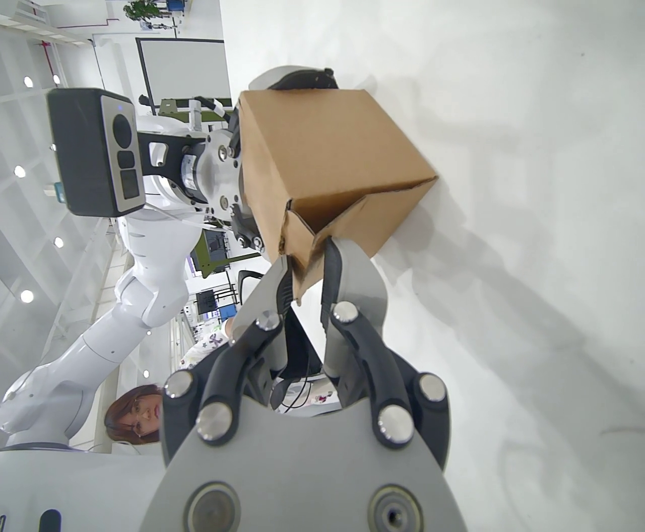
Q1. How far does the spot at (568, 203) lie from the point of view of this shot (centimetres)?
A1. Roughly 8.0 cm.

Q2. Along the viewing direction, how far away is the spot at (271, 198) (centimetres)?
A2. Roughly 12.1 cm.

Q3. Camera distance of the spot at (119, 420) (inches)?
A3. Roughly 29.7 in.

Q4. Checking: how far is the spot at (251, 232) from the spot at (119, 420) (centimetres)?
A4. Roughly 103.8 cm.

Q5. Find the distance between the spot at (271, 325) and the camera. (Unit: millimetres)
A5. Roughly 81 mm.

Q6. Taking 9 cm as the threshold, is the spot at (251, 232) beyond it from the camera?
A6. Yep.

